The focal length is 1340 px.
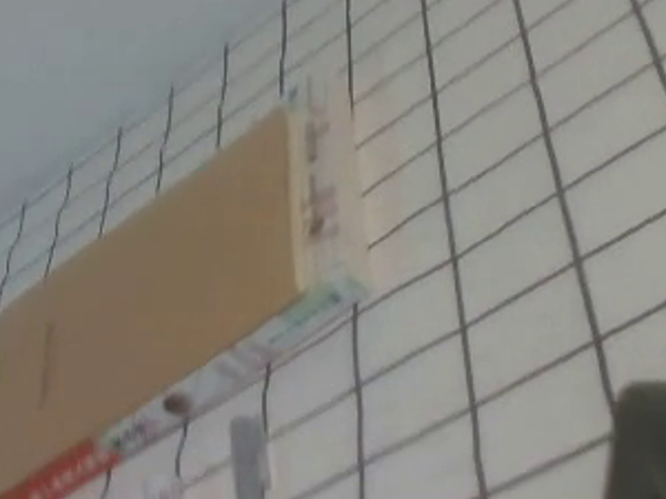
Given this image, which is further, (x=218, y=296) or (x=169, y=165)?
(x=169, y=165)

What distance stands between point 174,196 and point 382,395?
23.1 centimetres

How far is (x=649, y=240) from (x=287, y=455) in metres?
0.156

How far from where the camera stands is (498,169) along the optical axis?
0.536 meters

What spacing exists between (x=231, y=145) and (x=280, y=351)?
154 mm

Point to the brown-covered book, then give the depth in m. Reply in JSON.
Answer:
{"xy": [138, 320], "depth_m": 0.626}

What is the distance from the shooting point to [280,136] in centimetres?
64.0

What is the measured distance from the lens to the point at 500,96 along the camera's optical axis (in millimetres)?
568

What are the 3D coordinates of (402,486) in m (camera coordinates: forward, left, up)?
(0.454, -0.023, -0.079)

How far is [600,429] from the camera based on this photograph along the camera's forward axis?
41.2 cm

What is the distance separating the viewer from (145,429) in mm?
582

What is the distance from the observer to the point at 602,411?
416mm

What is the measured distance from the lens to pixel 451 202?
0.543 m

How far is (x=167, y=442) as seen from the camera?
574 mm

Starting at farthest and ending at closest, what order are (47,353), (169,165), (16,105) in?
(16,105) → (169,165) → (47,353)

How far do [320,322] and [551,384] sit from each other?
0.134 metres

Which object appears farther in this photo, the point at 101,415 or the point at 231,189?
the point at 231,189

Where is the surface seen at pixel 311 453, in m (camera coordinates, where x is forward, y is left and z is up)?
(0.500, 0.008, -0.076)
